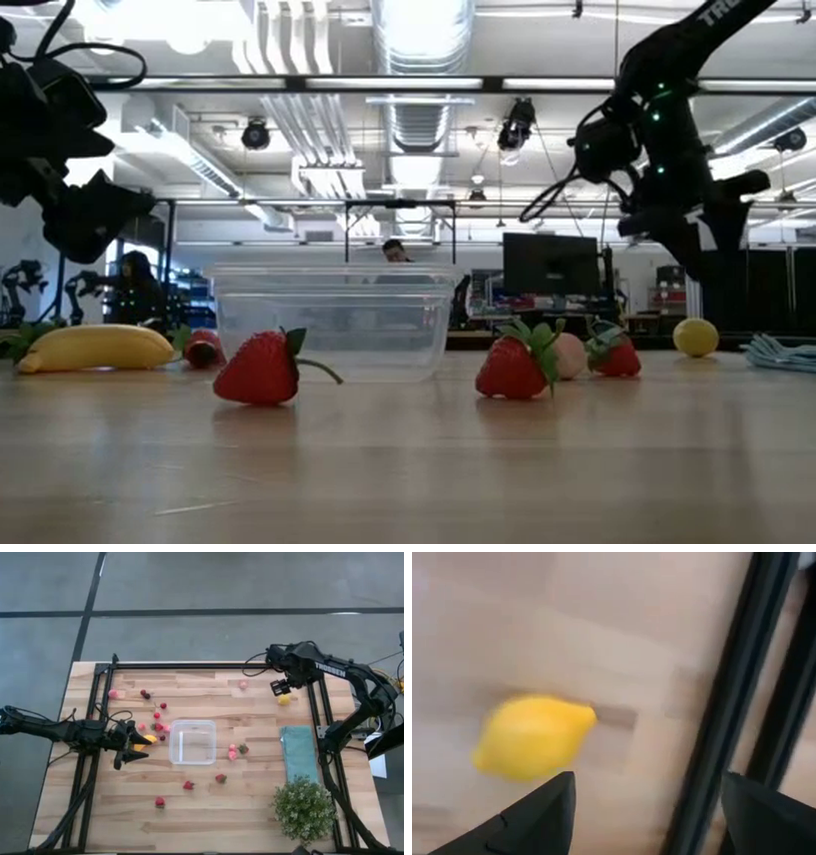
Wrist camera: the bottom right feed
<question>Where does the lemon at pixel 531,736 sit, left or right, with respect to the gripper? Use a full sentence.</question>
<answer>To bring the tool in line with the lemon at pixel 531,736, nudge it left.</answer>
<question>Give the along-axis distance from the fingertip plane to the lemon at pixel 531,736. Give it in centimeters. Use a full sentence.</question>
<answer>The approach depth from the fingertips to the lemon at pixel 531,736 is about 4.8 cm.</answer>
